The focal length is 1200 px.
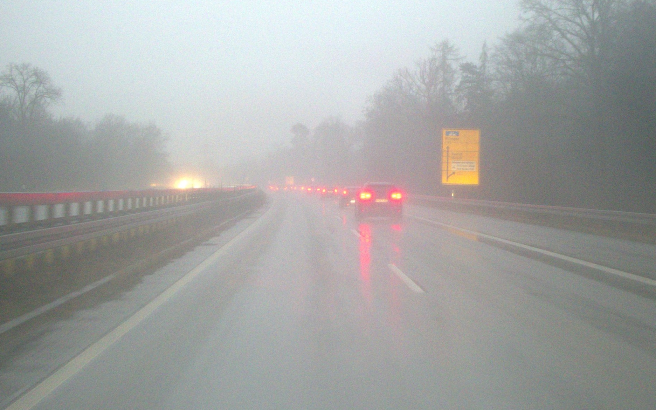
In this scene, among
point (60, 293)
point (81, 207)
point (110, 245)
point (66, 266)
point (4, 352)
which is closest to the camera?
point (4, 352)

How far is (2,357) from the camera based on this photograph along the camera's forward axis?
10.8m

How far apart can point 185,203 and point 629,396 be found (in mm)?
30160

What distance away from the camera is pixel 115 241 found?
24782mm

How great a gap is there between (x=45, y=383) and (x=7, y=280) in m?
7.93

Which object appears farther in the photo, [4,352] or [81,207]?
[81,207]

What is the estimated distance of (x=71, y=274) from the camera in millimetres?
17687

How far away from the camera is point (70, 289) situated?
15.6m

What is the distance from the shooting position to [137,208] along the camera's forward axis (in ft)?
89.9

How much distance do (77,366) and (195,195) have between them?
103 ft

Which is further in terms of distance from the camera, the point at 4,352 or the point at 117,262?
the point at 117,262

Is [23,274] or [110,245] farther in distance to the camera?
[110,245]

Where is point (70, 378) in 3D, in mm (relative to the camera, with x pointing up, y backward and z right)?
(-1361, -9467, -2031)

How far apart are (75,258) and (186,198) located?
17.4 metres

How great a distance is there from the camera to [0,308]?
12835 millimetres

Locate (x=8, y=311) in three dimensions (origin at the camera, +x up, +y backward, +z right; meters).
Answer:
(-1.12, -12.73, -3.38)

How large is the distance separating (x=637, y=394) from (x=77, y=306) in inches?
290

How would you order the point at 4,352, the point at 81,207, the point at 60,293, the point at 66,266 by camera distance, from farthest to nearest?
the point at 81,207 → the point at 66,266 → the point at 60,293 → the point at 4,352

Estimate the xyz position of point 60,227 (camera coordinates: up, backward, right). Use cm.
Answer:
(-37, -1940, -432)

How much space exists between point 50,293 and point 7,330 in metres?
3.36

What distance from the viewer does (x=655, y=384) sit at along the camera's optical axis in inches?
362

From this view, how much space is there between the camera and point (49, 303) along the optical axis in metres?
13.9

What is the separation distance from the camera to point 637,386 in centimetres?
908
